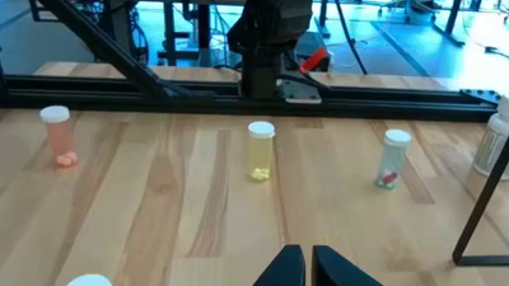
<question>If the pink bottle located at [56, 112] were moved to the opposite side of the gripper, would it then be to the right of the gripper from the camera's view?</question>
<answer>yes</answer>
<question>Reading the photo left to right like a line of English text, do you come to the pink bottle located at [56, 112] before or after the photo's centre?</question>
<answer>before</answer>
